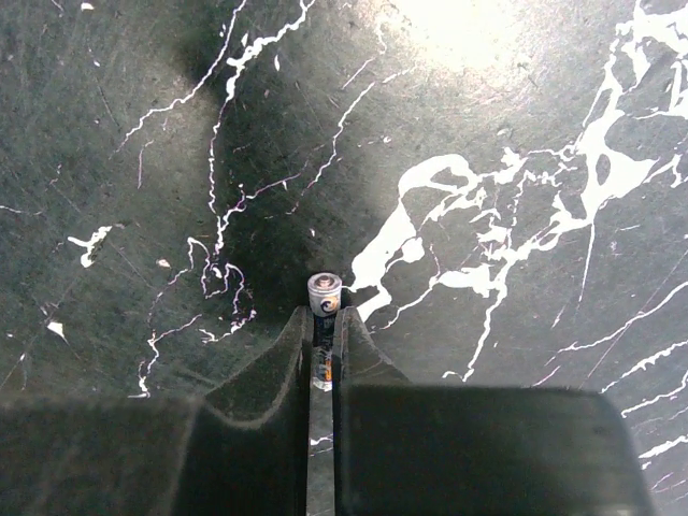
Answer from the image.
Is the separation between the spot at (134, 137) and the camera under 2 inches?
No.
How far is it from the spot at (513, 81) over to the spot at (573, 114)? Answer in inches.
0.8
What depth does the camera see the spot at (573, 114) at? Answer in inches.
4.9
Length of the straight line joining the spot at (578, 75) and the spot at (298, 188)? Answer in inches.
3.1
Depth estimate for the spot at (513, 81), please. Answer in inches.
4.6
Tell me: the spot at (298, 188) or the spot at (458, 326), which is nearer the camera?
spot at (298, 188)
